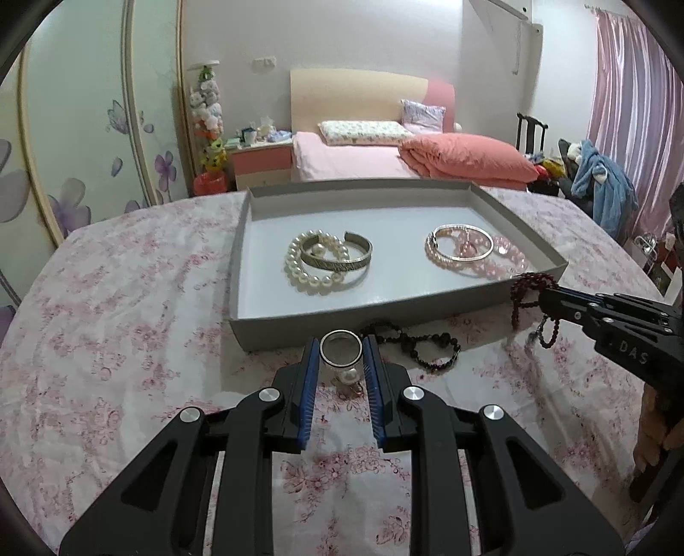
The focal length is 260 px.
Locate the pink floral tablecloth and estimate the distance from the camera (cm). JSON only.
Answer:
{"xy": [128, 342], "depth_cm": 16.0}

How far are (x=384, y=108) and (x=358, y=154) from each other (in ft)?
2.58

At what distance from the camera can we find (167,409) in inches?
5.03

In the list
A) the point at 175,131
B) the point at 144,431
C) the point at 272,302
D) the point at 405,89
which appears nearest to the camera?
the point at 144,431

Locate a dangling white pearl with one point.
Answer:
(348,376)

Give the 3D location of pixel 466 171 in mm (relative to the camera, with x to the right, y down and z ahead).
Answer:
(594, -506, 1079)

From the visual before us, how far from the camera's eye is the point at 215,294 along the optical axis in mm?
207

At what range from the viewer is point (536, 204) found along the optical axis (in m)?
0.41

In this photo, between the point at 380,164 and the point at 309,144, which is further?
the point at 309,144

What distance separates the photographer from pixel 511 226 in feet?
0.94

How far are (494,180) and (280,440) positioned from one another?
4.761 ft

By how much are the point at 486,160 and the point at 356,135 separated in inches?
35.18

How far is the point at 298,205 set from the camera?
310 millimetres

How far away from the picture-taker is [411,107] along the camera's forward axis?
1.80m

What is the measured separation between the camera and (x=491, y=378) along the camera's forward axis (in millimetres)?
155

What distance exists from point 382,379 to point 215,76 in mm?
2296

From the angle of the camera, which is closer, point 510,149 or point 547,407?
point 547,407

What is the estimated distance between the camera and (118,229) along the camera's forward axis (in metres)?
0.29

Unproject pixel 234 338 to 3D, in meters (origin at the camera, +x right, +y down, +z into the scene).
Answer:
(-0.077, 0.043, 0.176)

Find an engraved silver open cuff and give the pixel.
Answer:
[338,258]
